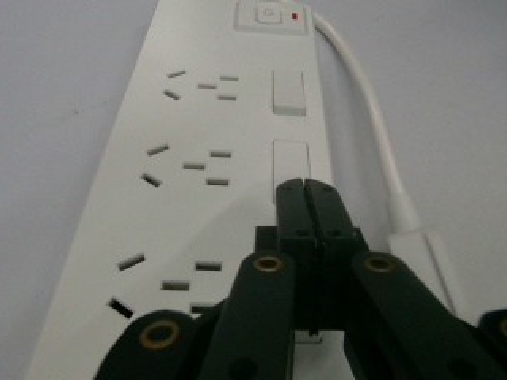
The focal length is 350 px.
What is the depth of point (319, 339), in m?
0.080
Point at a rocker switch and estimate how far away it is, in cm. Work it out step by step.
Position in the image: (292, 163)
Edge pixels: (273, 168), (309, 168)
Size in the image = 309 − 273 = 36 px
True size ≈ 1.4 cm
Distance from the camera = focal length × true size ÷ size in the image = 350 × 1.4 ÷ 36 = 13.6 cm
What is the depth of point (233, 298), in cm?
6.2
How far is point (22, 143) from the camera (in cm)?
15.6
